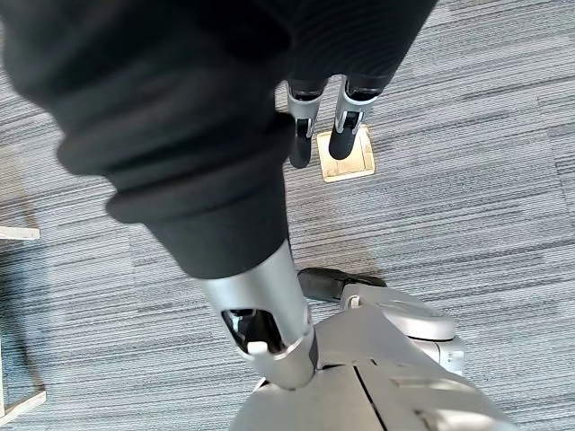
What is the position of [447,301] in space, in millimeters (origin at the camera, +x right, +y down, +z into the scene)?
(330, 140, 543)

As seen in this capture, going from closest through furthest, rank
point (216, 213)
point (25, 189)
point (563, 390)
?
point (216, 213) < point (563, 390) < point (25, 189)

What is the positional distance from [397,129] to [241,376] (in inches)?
22.73

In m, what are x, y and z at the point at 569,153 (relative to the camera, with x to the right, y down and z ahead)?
(0.543, -0.137, 0.516)

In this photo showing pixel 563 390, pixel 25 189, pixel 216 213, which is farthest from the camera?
pixel 25 189

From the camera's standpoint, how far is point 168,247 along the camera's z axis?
67 millimetres

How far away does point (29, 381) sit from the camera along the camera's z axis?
0.654 m

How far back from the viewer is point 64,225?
0.648m

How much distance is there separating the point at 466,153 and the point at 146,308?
716 mm

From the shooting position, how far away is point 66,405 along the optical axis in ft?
2.083

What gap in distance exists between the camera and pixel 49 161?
2.169 feet

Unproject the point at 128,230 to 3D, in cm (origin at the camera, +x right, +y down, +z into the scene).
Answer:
(-32.0, 0.4, 61.5)

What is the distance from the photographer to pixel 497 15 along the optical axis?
21.31 inches

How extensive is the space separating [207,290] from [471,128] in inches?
25.49

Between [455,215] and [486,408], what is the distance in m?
0.518

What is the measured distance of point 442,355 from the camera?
30.2 centimetres

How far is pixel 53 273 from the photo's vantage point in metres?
0.651

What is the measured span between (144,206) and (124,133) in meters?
0.015

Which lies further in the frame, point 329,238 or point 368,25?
point 329,238

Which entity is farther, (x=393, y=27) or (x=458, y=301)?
(x=458, y=301)

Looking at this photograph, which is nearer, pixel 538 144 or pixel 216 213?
pixel 216 213

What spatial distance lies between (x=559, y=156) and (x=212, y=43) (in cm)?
72.4

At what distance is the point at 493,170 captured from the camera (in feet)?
1.760
